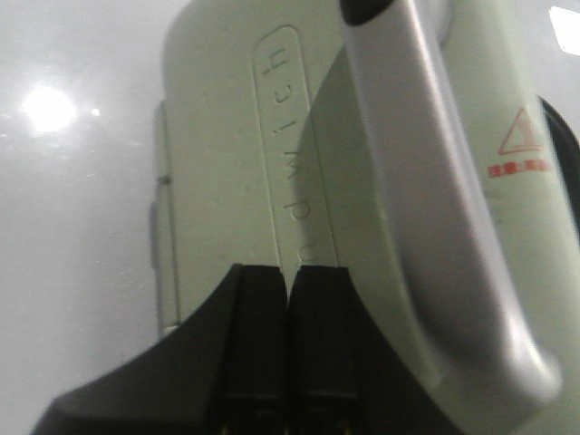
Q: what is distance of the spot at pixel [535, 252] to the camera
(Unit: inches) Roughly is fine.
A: It's 5 inches away.
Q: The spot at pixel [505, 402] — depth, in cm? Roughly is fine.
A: 10 centimeters.
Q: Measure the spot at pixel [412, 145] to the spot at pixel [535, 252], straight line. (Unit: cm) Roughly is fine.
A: Somewhere around 5 centimeters.
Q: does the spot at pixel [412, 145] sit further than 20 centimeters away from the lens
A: No.
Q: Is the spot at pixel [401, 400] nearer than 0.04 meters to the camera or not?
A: No.
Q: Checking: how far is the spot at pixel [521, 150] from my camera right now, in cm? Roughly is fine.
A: Depth: 13 centimeters.
